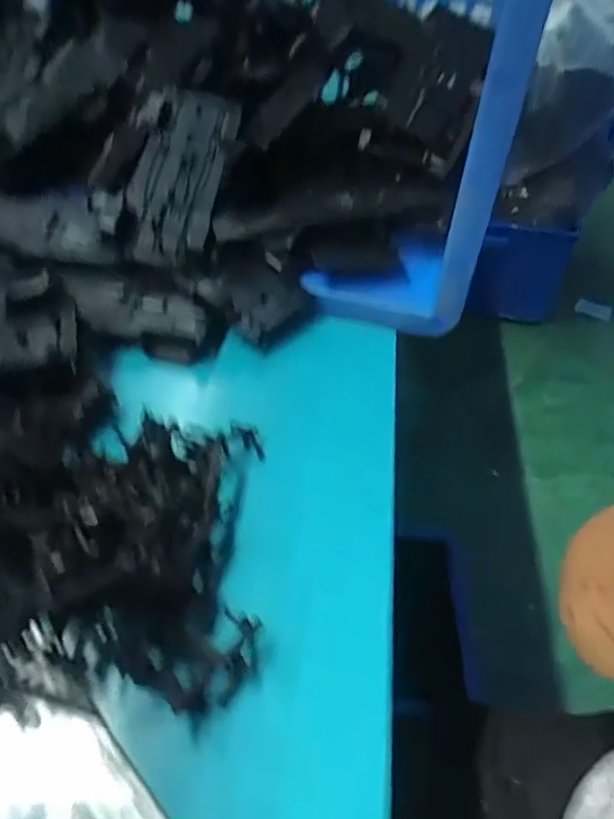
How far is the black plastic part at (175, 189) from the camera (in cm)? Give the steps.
Edge pixels: (200, 93), (152, 265)
True size ≈ 15.4 cm
Size in pixels = sqrt((200 - 152)^2 + (265 - 93)^2) = 179 px
Focal length ≈ 580 px
Depth = focal length * true size / size in pixels = 580 * 15.4 / 179 = 49.9 cm
